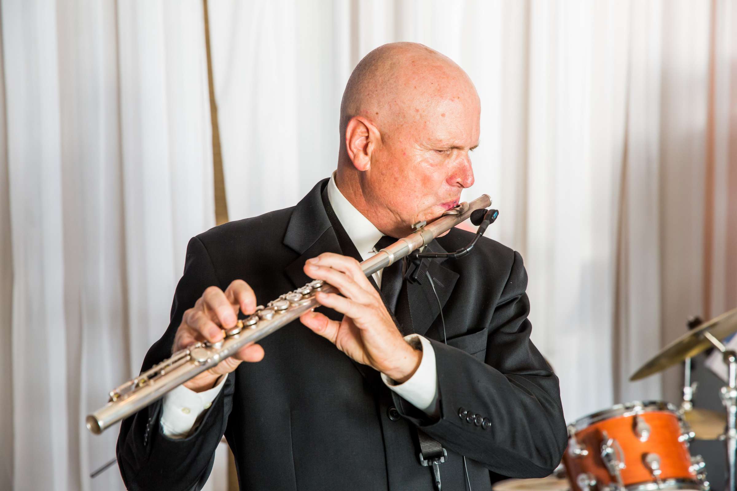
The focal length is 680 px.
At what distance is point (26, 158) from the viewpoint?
105 inches

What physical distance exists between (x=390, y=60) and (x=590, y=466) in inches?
69.1

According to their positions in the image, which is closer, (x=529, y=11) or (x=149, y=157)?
(x=149, y=157)

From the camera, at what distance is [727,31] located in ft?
11.3

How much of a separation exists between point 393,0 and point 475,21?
391 millimetres

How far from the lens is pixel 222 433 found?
142cm

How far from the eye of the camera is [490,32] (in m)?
3.11

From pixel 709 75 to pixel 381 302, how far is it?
3044 millimetres

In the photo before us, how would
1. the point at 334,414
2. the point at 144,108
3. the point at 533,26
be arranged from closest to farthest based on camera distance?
the point at 334,414
the point at 144,108
the point at 533,26

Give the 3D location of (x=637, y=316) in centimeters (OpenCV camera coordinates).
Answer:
(136, 36, 344)

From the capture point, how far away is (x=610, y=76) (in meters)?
3.33

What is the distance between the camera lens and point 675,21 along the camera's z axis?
11.3 ft

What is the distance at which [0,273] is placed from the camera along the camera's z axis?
2723mm

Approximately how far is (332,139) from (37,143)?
1.18 meters

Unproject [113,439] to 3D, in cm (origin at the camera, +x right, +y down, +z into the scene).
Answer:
(-103, 78, 273)

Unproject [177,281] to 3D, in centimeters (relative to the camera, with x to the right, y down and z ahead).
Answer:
(-79, 15, 279)

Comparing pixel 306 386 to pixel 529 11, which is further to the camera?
pixel 529 11

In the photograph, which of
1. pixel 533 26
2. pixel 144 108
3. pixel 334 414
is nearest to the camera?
pixel 334 414

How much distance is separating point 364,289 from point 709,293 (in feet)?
10.0

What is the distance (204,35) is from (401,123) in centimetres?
156

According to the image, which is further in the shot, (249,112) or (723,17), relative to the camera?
(723,17)

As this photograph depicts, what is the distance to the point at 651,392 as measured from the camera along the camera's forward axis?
11.6 feet

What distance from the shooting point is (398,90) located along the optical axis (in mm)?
1490
